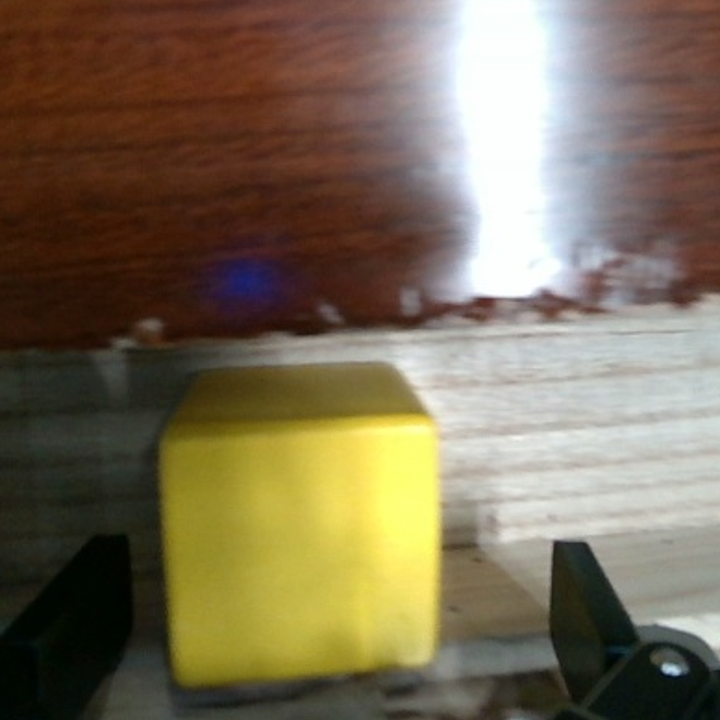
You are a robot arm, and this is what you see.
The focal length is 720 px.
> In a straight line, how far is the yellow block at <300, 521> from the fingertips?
Roughly 4.7 cm.
